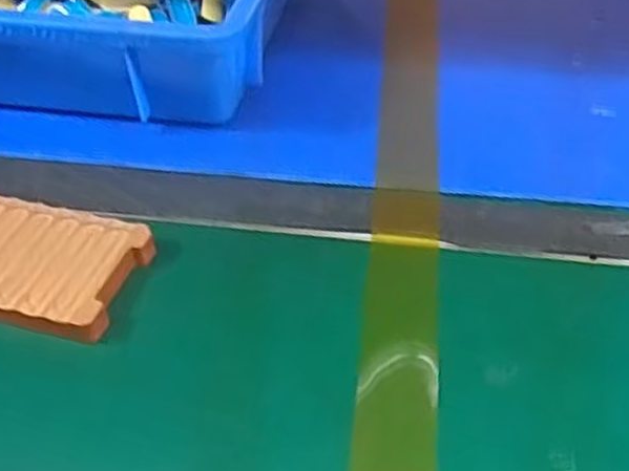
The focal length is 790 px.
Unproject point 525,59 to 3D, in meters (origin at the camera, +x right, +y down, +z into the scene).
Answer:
(0.159, -0.132, 0.589)

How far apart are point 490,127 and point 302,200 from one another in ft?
0.45

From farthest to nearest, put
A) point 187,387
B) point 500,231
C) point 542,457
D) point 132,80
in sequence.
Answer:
1. point 132,80
2. point 500,231
3. point 187,387
4. point 542,457

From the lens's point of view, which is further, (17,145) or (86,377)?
(17,145)

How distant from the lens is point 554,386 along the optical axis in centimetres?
37.3

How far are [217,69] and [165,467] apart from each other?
255 mm

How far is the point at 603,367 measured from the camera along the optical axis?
14.97 inches

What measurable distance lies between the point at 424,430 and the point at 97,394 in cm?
17.7

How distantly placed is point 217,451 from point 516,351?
15.1 centimetres

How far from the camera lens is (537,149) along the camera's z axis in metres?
0.50

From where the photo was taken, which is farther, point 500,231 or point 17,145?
point 17,145

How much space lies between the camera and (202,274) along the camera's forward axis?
0.43 meters

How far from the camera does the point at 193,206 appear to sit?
1.568ft

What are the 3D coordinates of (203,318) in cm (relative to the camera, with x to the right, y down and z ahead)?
(-5.7, 4.3, 41.3)

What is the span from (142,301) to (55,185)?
4.76 inches

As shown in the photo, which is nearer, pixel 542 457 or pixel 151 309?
pixel 542 457

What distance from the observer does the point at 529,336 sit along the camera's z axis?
15.51 inches

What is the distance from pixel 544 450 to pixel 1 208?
12.59 inches

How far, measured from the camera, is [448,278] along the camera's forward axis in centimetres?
41.5

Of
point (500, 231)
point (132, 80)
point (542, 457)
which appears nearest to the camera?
point (542, 457)

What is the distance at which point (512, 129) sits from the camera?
51.5cm

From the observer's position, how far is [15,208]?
1.502 feet

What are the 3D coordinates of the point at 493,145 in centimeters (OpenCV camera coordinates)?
(11.4, -5.7, 49.9)
